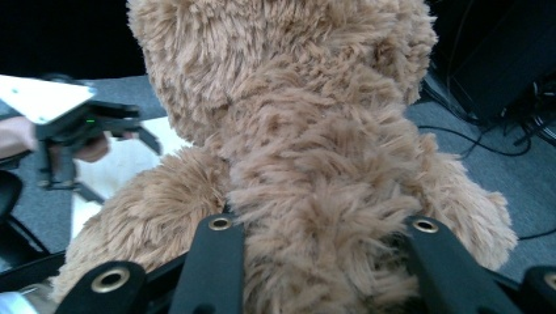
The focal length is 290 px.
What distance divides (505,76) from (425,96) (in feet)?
1.283

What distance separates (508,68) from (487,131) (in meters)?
0.388

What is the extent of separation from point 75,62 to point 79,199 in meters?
0.944

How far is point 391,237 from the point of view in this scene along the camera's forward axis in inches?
2.95

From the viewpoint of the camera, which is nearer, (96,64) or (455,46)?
(96,64)

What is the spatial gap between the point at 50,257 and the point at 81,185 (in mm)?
399

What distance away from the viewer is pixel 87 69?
1.186 metres

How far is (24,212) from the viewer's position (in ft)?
3.642

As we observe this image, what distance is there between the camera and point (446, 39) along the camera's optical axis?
1496mm

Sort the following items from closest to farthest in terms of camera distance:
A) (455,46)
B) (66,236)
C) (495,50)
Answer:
(66,236) → (495,50) → (455,46)

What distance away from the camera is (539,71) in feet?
3.986

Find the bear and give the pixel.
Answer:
(315, 162)

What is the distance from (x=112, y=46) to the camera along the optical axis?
1127 mm

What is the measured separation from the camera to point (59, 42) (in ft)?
3.535

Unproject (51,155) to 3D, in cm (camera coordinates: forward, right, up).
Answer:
(32.3, -25.8, 0.2)

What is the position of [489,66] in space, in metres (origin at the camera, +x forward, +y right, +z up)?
(1.373, 1.029, 0.443)

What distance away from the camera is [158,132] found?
566 millimetres

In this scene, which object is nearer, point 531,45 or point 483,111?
point 531,45
